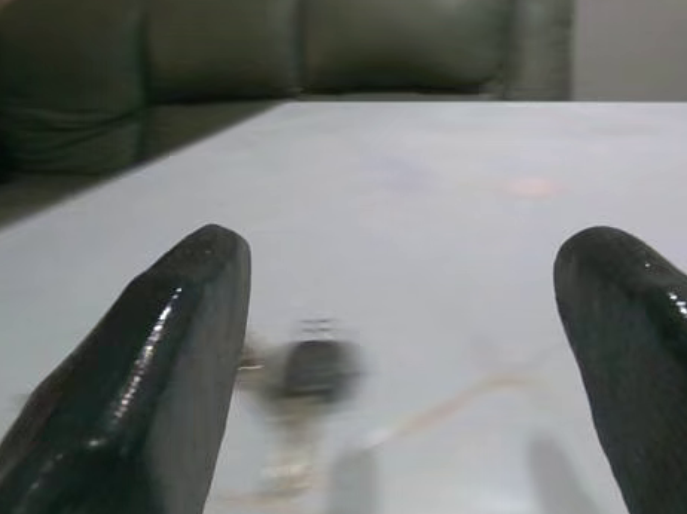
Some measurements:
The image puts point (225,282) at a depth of 85 mm.
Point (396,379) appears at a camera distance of 252 mm.
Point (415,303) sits 309 mm from the camera.
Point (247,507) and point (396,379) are 81 mm apart.
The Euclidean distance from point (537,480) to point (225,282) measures 155 mm.
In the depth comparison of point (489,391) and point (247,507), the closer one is point (247,507).
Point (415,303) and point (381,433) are 96 mm apart.
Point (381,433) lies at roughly 224 mm from the camera.
